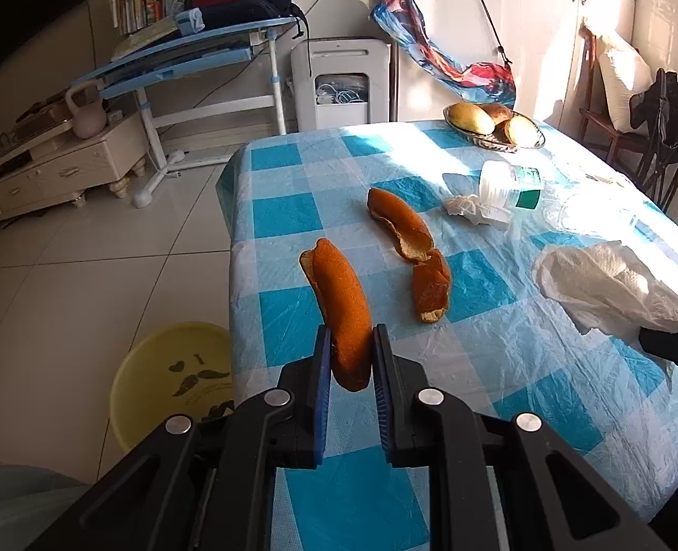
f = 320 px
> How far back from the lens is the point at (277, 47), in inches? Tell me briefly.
In this image, the depth of the point at (277, 47) is roughly 38.1 inches.
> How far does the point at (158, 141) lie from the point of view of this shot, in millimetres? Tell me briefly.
The estimated depth of the point at (158, 141) from the camera is 1152 millimetres.
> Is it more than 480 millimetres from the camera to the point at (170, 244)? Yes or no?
Yes
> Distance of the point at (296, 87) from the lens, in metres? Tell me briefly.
Looking through the camera, the point at (296, 87) is about 1.021 metres away.
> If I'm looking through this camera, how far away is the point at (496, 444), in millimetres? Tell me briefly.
Measured from the camera, the point at (496, 444) is 67 millimetres away.
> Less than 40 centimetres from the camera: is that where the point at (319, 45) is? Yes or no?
No
